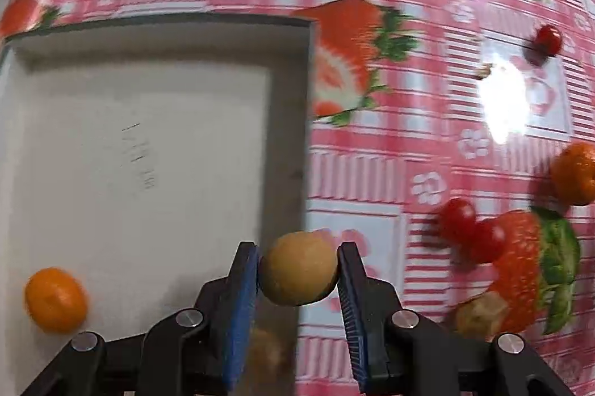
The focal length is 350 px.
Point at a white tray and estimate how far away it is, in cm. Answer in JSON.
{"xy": [138, 147], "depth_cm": 18.5}
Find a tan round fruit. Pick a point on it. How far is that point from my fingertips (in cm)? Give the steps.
Where the fingertips would meet: pixel (297, 253), depth ≈ 13.1 cm
Tan round fruit: pixel (299, 265), depth ≈ 10.6 cm
Forward = object depth − fingertip depth = 10.6 − 13.1 = -2.5 cm
Right of the fingertips ≈ 0.1 cm
Down from the fingertips ≈ -0.3 cm
Distance = √(forward² + right² + down²) = √((-2.5)² + 0.1² + (-0.3)²) = 2.5 cm
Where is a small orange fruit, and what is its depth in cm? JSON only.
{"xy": [53, 295], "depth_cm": 14.0}
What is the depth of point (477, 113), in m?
0.194
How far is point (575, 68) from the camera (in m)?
0.201
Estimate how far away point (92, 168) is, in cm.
18.2
